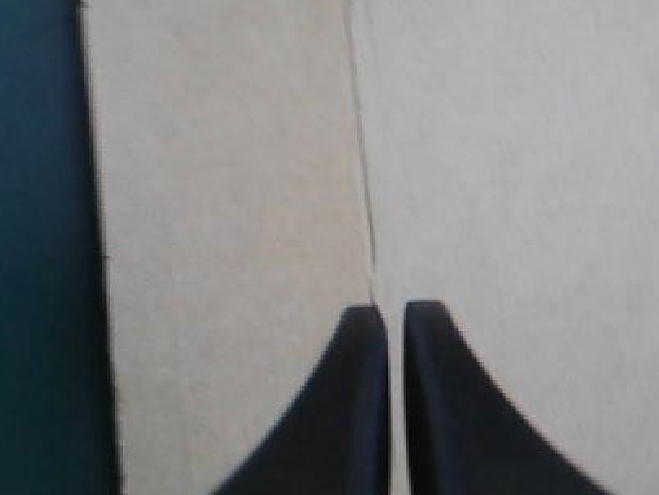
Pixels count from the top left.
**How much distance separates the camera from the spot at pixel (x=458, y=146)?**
about 30.2 centimetres

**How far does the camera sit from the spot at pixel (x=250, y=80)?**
about 28.1 centimetres

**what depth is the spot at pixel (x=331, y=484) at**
about 7.6 centimetres

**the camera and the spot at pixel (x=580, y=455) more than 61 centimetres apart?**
no

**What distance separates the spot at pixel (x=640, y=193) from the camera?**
about 32.4 centimetres

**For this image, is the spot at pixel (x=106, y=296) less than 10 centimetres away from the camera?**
no

